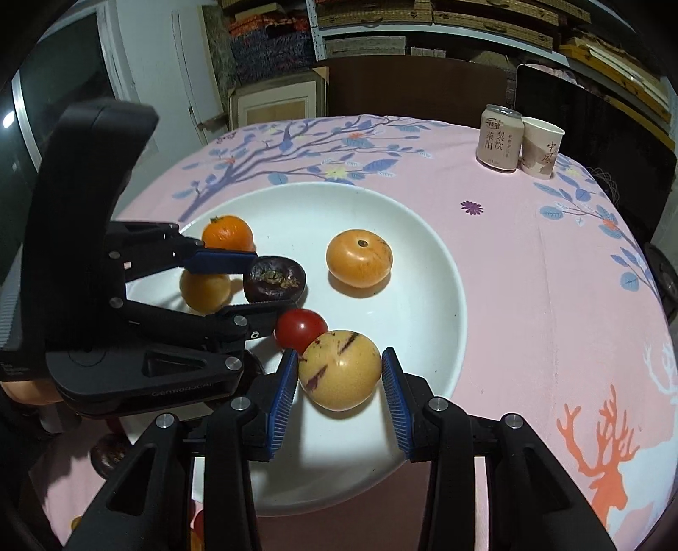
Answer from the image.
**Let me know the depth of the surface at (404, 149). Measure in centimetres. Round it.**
34

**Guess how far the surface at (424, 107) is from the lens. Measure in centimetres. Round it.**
93

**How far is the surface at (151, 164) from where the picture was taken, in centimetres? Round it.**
98

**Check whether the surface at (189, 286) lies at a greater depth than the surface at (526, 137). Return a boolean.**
false

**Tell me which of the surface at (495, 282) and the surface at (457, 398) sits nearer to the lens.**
surface at (457, 398)

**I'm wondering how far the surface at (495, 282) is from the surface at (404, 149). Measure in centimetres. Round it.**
26

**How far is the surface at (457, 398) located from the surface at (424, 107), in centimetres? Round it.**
123

